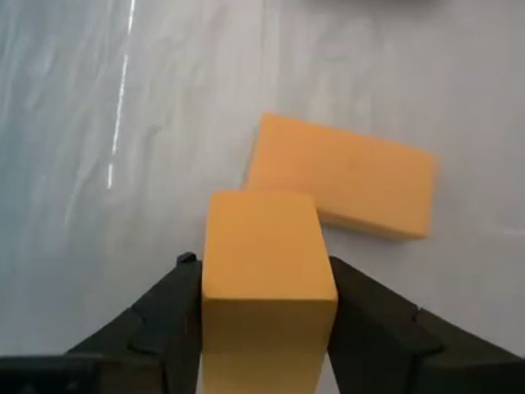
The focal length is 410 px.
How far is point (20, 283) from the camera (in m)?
0.138
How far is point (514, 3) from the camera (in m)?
0.174
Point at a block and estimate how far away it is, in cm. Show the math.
Location: (269, 298)
Endpoints: (202, 297), (337, 297)
Size in the image = 337 - 202 = 135 px
Actual size ≈ 2.9 cm
Distance = focal length × actual size / size in the image = 410 × 2.9 / 135 = 8.8 cm
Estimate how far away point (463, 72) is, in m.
0.166
